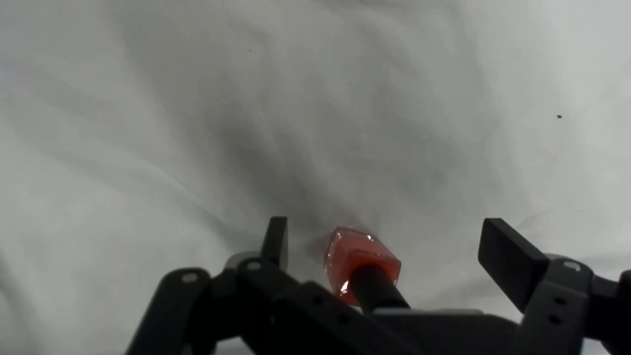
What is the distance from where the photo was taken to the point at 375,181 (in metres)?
0.209

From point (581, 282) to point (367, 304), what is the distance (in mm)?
70

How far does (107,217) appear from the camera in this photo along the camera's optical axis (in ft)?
0.644

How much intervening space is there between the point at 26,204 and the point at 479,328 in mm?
220

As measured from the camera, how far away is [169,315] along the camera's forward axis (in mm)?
92

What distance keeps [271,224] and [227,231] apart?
0.067 meters

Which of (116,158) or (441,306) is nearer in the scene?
(116,158)

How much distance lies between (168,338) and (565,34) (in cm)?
24.7

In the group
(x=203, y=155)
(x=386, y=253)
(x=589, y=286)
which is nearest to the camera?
(x=589, y=286)

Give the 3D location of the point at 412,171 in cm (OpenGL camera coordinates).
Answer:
(5.6, 0.5, -21.1)

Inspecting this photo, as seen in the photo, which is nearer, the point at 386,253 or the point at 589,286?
the point at 589,286

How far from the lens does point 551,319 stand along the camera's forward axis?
0.278 feet

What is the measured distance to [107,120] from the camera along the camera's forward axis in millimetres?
189

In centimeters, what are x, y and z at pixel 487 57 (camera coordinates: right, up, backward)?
(9.7, 6.9, -20.5)

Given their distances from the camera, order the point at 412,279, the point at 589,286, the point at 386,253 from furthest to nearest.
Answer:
1. the point at 412,279
2. the point at 386,253
3. the point at 589,286

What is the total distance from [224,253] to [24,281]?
107 mm

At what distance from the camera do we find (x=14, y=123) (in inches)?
7.27

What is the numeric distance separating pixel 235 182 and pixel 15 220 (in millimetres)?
116

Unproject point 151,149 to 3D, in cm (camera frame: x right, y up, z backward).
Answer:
(-8.9, 1.6, -19.4)

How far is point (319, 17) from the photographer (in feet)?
0.632

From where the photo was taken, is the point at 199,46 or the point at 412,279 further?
the point at 412,279

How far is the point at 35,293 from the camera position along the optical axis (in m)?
0.198

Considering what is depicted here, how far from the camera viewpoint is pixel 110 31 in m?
0.183
